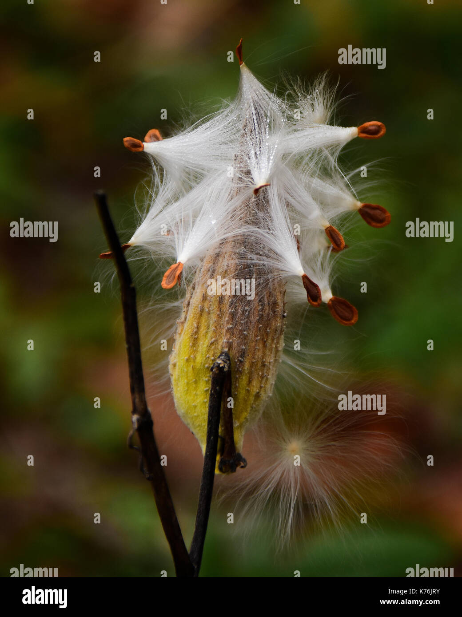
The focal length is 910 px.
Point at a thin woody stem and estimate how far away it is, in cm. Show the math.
Pixel: (141, 401)
Edge pixels: (101, 191), (181, 574)
Apparent span = √((181 - 101)² + (574 - 191)²) = 391 px
Physical span ≈ 8.6 cm
Depth = focal length × physical span / apparent span = 910 × 8.6 / 391 = 20.0 cm
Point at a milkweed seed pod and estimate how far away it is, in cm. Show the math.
Pixel: (248, 239)
Edge pixels: (217, 470), (275, 93)
Apparent span = √((275 - 217)² + (470 - 93)²) = 381 px
Physical span ≈ 9.7 cm
Depth = focal length × physical span / apparent span = 910 × 9.7 / 381 = 23.2 cm
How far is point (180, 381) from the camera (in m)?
0.23
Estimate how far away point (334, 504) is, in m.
0.27
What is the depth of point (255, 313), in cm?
22.4
